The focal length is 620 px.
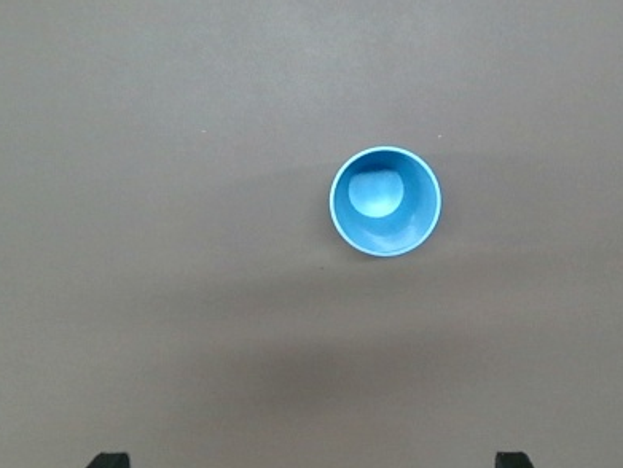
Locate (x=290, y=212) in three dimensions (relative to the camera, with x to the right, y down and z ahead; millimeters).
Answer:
(-17, -19, 538)

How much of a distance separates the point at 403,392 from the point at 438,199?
0.20 meters

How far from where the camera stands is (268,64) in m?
0.52

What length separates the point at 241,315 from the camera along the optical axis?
0.55 metres

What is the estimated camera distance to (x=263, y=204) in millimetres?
537

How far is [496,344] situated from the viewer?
1.810ft

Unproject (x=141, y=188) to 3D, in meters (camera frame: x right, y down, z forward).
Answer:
(-0.144, -0.039, 0.537)

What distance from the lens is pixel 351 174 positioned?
0.51 meters

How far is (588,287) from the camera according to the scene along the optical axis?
541 mm

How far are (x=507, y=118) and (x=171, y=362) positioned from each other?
365 millimetres

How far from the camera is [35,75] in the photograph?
52.4 centimetres

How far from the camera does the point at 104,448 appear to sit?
57.7 cm

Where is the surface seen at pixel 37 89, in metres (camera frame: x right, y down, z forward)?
(-0.226, -0.120, 0.526)

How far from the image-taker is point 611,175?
1.716ft

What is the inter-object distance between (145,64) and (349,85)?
0.17 m

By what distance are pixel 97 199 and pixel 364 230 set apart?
22.9 centimetres

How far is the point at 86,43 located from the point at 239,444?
1.229ft

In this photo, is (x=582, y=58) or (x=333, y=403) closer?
(x=582, y=58)

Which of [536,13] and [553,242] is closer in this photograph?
[536,13]

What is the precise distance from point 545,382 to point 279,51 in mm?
380

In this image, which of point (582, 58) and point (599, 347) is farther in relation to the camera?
point (599, 347)
